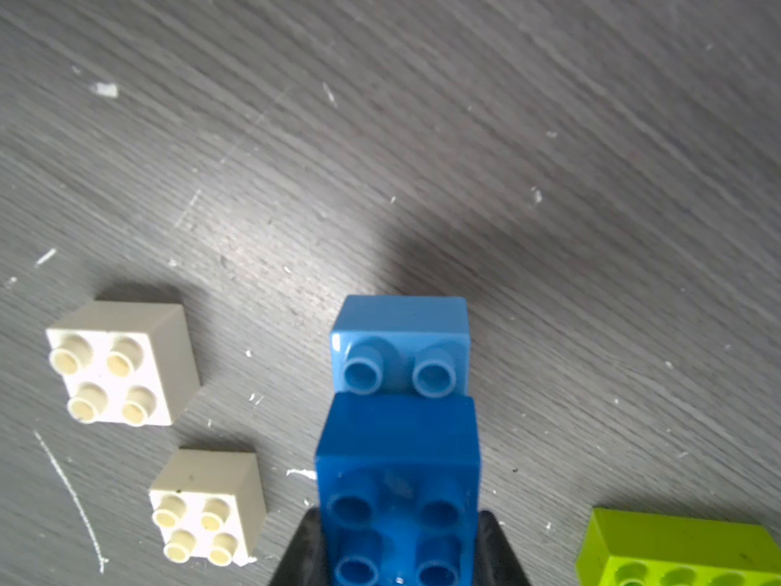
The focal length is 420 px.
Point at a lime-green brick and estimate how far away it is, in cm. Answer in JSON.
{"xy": [669, 573], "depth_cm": 14.0}
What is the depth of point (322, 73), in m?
0.106
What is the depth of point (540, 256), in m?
0.120
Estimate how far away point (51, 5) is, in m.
0.104
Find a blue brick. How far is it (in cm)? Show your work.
Location: (396, 451)
Edge pixels: (323, 527), (476, 527)
Size in the image = 476 - 323 = 153 px
Physical size ~ 2.9 cm
Distance = focal length * physical size / size in the image = 420 * 2.9 / 153 = 8.0 cm
